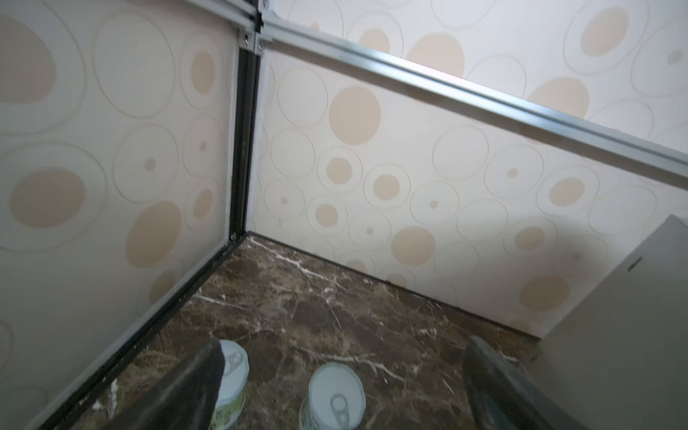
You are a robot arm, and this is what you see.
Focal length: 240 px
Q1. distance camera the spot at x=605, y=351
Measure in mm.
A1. 370

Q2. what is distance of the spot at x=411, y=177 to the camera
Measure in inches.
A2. 20.6

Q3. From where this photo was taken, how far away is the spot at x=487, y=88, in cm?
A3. 40.6

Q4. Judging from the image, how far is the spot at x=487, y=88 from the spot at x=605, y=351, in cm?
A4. 42.8

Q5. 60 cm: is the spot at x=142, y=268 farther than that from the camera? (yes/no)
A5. No.

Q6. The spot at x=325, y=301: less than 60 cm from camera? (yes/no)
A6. Yes.

